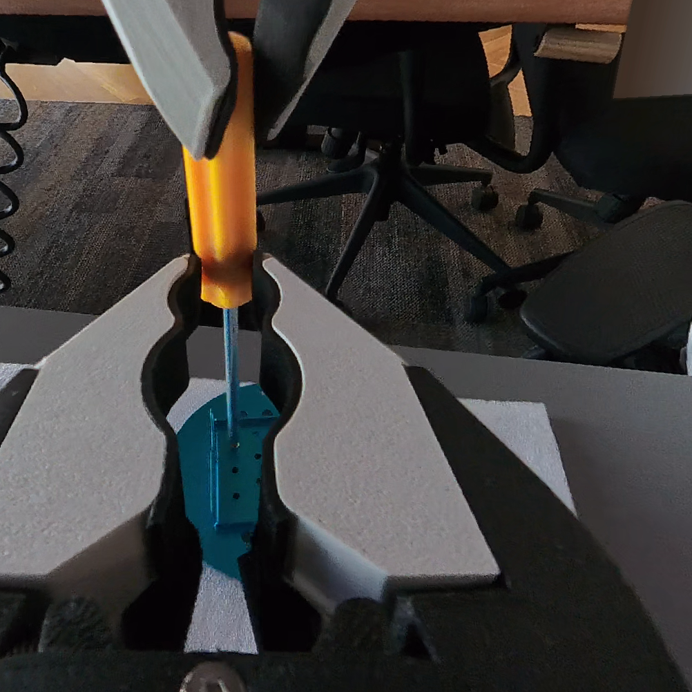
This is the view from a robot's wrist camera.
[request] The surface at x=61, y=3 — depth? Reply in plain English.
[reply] I'd say 39.9 cm.
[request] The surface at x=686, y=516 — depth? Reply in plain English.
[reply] I'd say 22.4 cm.
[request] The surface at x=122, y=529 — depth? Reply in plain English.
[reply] I'd say 6.6 cm.
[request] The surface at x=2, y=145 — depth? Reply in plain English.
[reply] I'd say 159.4 cm.
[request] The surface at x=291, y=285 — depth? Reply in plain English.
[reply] I'd say 11.6 cm.
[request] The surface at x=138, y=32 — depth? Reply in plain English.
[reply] I'd say 8.0 cm.
